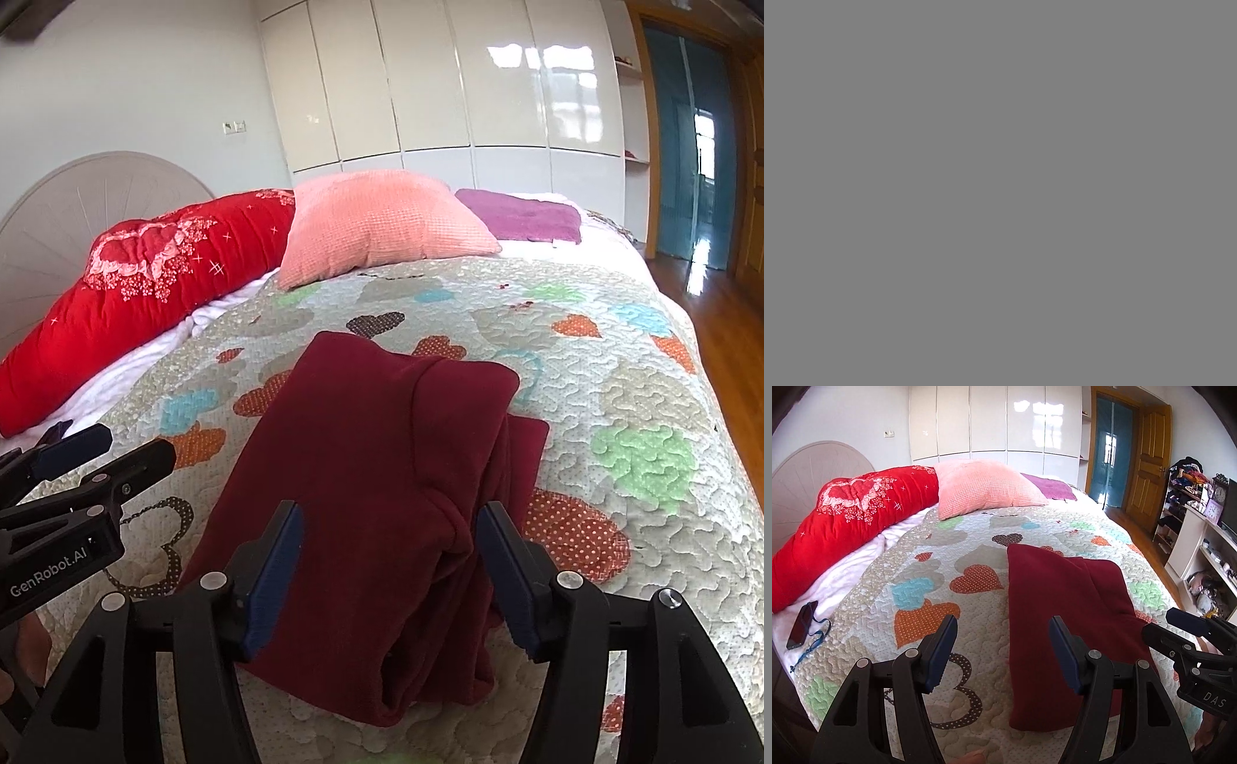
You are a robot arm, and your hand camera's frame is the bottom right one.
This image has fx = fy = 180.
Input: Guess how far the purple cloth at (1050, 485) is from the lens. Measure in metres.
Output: 0.859
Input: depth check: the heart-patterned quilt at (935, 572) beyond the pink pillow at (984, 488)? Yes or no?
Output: No
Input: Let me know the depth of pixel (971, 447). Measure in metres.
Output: 1.716
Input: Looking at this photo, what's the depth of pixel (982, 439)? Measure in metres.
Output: 1.630
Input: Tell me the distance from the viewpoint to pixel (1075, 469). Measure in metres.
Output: 1.767
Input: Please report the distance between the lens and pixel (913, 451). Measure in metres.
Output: 1.753
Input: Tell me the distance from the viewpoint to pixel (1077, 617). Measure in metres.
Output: 0.194
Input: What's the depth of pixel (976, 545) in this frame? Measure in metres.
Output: 0.444
